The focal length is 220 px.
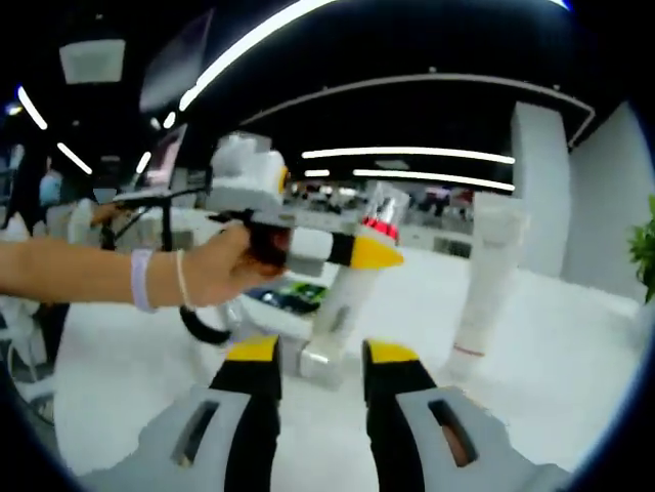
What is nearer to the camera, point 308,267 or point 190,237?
point 308,267

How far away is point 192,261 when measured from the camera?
6.35 inches

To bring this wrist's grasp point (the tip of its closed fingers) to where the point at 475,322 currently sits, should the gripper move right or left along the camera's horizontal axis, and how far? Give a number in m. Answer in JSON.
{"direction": "right", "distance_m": 0.128}

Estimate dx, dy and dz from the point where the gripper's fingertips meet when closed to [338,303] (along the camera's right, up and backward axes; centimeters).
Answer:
(0.1, 0.2, -6.9)

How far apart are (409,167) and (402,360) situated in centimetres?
508.7

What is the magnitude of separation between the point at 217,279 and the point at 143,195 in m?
0.618

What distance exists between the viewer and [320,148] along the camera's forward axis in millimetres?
4560

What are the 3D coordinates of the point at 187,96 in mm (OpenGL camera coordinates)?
(-2165, 2358, -2304)

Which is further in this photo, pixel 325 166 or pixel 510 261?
pixel 325 166

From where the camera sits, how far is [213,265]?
0.168 meters

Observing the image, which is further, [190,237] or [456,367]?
[190,237]

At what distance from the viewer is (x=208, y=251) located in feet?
0.547

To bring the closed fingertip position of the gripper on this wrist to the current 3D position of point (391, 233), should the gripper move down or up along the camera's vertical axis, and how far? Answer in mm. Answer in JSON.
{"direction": "up", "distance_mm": 68}

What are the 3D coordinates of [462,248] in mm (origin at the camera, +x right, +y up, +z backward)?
(1917, -30, -2617)

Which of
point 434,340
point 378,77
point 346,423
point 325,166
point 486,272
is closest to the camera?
point 346,423

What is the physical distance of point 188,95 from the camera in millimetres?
2278

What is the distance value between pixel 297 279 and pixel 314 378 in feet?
0.940

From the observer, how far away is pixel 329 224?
2917 mm

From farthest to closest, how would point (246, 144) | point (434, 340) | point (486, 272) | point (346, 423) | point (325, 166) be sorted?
point (325, 166), point (434, 340), point (246, 144), point (486, 272), point (346, 423)

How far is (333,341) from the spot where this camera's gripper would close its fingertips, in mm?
78

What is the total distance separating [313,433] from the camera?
0.384 feet

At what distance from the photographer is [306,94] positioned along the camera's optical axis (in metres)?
2.777

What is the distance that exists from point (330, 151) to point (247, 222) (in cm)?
491.7

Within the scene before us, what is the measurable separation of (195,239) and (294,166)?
3758mm

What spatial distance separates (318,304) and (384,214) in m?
0.198

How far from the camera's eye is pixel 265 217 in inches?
7.19

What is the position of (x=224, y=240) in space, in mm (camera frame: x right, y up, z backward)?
(-86, 5, -172)
